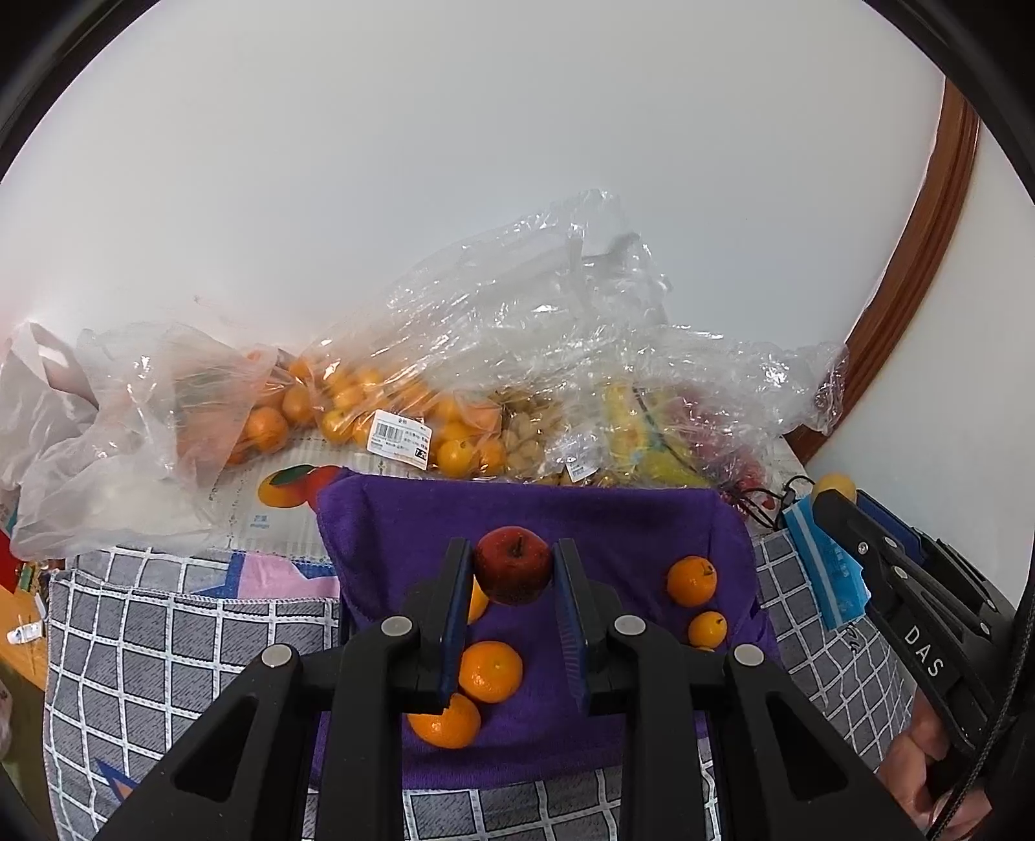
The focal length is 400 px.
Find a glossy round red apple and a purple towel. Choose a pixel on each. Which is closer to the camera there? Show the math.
Glossy round red apple: at (512, 556), depth ≈ 11.0 cm
Purple towel: at (386, 532), depth ≈ 27.4 cm
Compare the depths: 11.0 < 27.4
Closer: glossy round red apple
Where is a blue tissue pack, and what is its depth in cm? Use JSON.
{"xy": [835, 576], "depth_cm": 30.3}
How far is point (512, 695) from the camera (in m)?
0.225
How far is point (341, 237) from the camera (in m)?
0.282
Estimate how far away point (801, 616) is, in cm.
30.1
